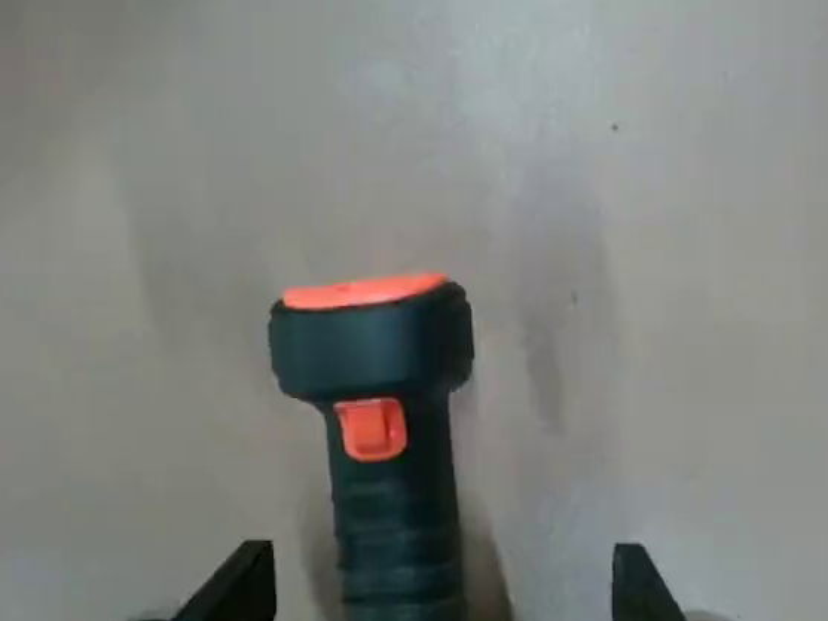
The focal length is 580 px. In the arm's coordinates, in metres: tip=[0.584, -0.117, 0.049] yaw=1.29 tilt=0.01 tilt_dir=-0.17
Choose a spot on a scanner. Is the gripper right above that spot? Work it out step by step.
Scanner: at (382, 431)
Where the gripper would land: (447, 551)
Error right in the image ≈ -0.012 m
Error up in the image ≈ 0.039 m
Image right, in the arm's axes = (cos(yaw), sin(yaw)) = (cos(1.29), sin(1.29)) = (0.277, 0.961)
Image up, in the arm's axes = (-sin(yaw), cos(yaw)) = (-0.961, 0.277)
Move = error right · image right + error up · image up = -0.012 · (0.277, 0.961) + 0.039 · (-0.961, 0.277) = (-0.041, -0.001) m
Target = tip + move = (0.584, -0.117) + (-0.041, -0.001) = (0.543, -0.118) m
Length of the move = √((-0.041)² + (-0.001)²) = 0.041 m
Lined up (within 0.02 m)? 0.041 ≥ 0.02, so no
